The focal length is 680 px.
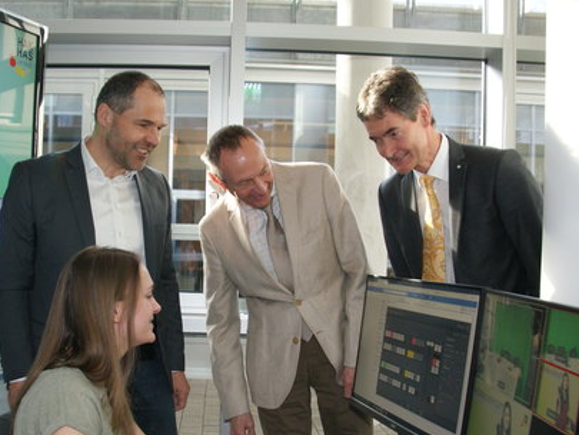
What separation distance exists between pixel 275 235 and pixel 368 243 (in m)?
1.10

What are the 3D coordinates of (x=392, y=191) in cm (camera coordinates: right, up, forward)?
(33, 8, 222)

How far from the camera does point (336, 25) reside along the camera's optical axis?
307 centimetres

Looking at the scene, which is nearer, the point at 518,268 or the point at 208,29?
the point at 518,268

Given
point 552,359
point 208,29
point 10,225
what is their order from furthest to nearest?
point 208,29 → point 10,225 → point 552,359

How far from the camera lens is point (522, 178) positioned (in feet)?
6.45

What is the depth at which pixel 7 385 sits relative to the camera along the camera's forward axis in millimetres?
1866

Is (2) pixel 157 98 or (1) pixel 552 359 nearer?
(1) pixel 552 359

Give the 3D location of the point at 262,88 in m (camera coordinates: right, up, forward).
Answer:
(-0.12, 0.58, 3.10)

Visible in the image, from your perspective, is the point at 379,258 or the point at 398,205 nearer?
the point at 398,205

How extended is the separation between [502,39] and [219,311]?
1863mm

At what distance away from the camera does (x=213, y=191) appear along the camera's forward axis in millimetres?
2993

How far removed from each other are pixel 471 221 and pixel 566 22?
0.57 metres

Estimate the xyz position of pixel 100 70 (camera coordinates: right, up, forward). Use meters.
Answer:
(-0.86, 0.67, 3.09)

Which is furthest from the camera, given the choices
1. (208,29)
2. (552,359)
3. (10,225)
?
(208,29)

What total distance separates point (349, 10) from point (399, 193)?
1.28 meters

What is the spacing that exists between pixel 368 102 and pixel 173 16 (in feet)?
4.54

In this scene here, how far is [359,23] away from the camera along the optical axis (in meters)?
3.12

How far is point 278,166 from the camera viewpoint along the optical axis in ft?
7.24

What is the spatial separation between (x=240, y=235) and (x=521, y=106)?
171 centimetres

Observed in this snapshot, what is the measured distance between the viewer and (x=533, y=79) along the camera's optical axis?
3.27 m

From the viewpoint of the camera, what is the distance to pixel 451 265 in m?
2.03

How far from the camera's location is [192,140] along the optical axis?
3.11m
